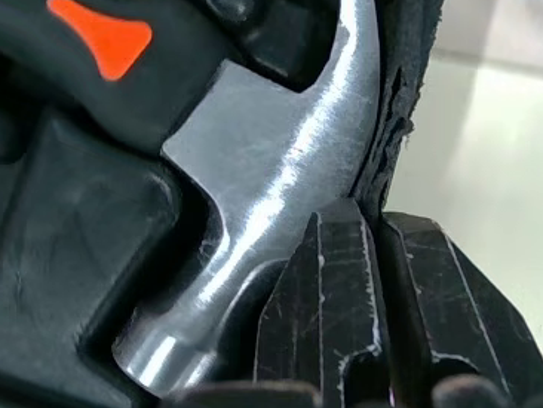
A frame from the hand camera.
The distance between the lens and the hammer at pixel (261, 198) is eleven centimetres.
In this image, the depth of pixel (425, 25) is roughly twelve centimetres.
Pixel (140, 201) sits eleven centimetres from the camera.
